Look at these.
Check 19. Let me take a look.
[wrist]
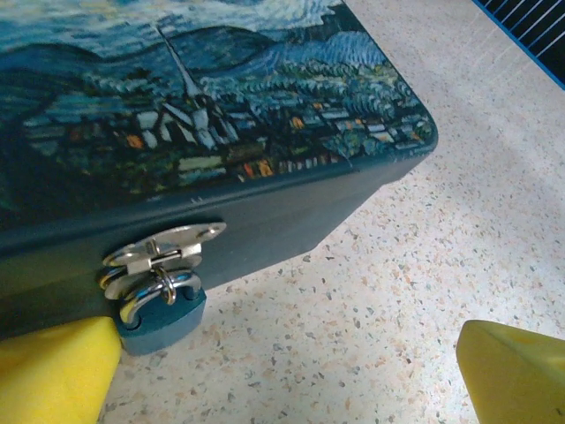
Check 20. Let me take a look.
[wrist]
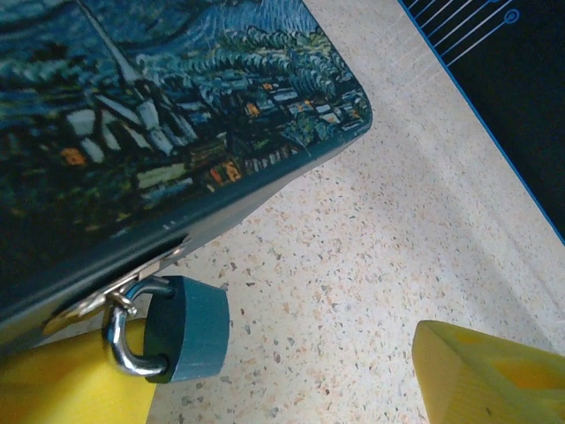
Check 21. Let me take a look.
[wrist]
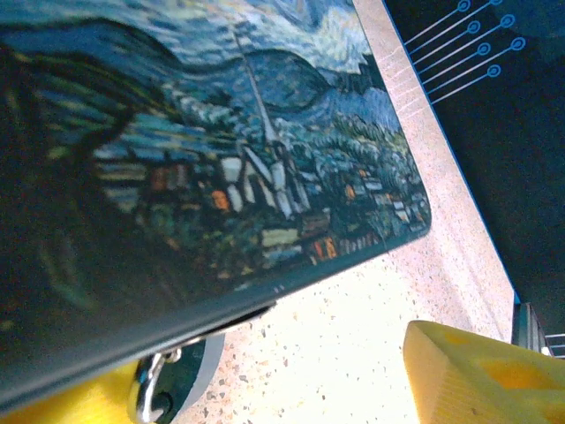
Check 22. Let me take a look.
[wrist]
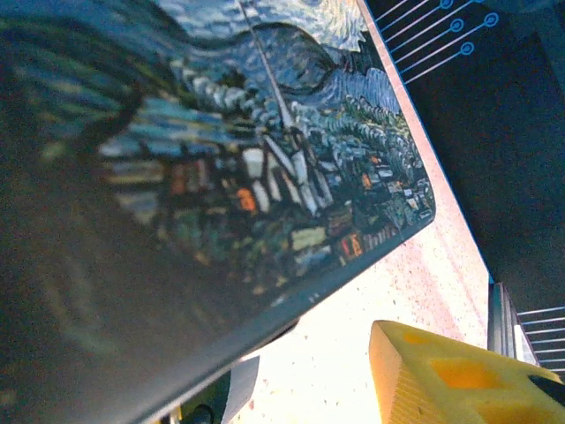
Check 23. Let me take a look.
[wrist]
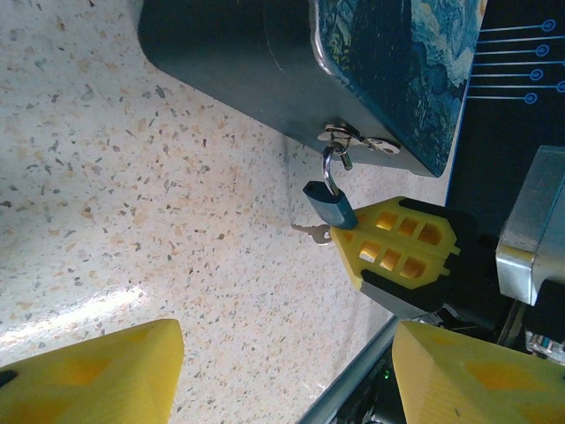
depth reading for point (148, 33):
114mm
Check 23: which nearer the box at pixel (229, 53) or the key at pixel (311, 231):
the box
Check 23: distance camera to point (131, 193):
130mm
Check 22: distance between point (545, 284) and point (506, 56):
354mm
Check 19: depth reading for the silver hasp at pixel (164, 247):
65mm
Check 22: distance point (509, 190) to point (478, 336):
274mm
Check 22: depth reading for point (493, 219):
550mm
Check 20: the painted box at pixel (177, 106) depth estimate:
58mm
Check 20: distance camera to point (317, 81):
89mm
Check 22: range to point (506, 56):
481mm
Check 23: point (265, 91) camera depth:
119mm
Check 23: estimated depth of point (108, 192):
122mm
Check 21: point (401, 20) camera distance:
576mm
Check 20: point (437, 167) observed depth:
313mm
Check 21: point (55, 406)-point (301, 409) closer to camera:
point (55, 406)
